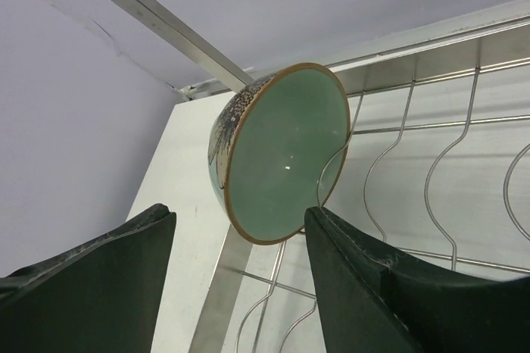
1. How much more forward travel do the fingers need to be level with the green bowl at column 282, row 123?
97 mm forward.
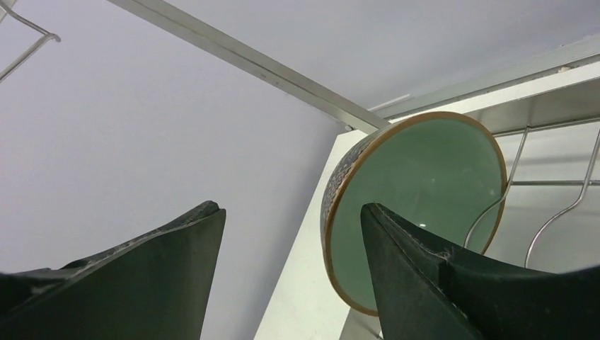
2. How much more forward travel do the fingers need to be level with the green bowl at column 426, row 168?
41 mm forward.
